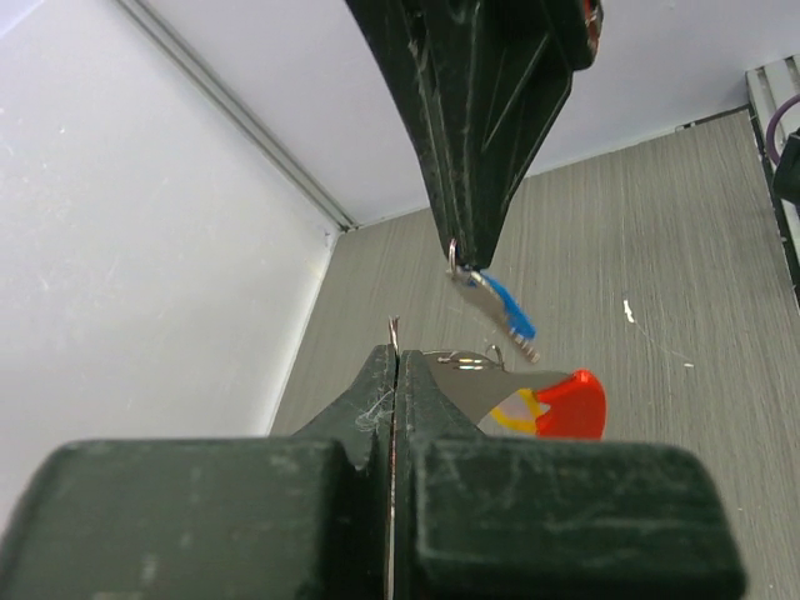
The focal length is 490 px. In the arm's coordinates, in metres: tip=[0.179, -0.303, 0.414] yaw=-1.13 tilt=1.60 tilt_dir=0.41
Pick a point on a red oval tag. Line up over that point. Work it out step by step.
Red oval tag: pixel (571, 403)
Where the gripper would land: (675, 590)
Gap right in the image: about 0.035 m (measured parallel to the ground, though from here the point appears left of the landing spot)
Gap up in the image: about -0.001 m
Image right, in the arm's axes = (cos(yaw), sin(yaw)) = (cos(-1.13), sin(-1.13)) = (0.427, -0.904)
Image up, in the arm's axes = (-sin(yaw), cos(yaw)) = (0.904, 0.427)
Move = gap right * image right + gap up * image up = 0.035 * (0.427, -0.904) + (-0.001) * (0.904, 0.427) = (0.014, -0.032) m
Target = tip + move = (0.179, -0.303) + (0.014, -0.032) = (0.193, -0.335) m
Length of the move = sqrt(0.014^2 + (-0.032)^2) = 0.035 m
Lined up to begin with (within 0.02 m)? 0.035 >= 0.02, so no
